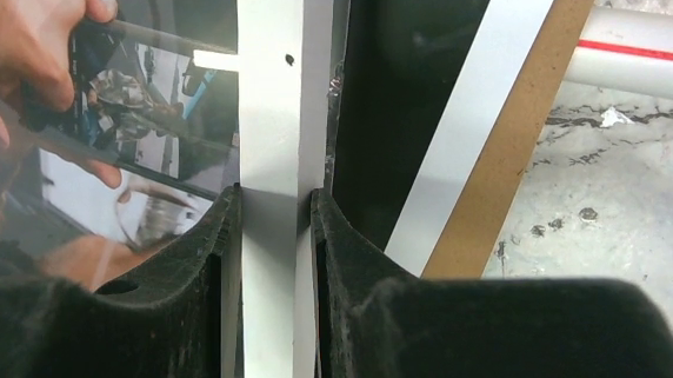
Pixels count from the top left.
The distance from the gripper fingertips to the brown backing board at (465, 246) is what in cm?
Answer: 7.4 centimeters
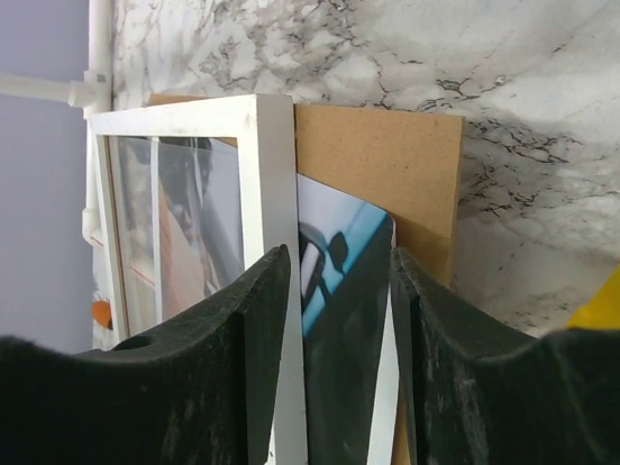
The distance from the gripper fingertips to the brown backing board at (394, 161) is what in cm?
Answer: 4.4 centimeters
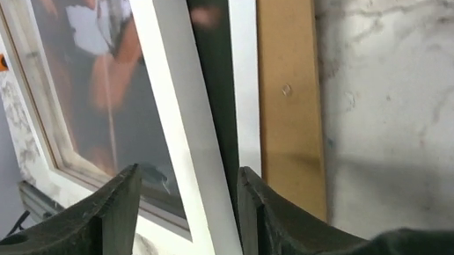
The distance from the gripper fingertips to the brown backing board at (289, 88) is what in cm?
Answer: 5.6 centimeters
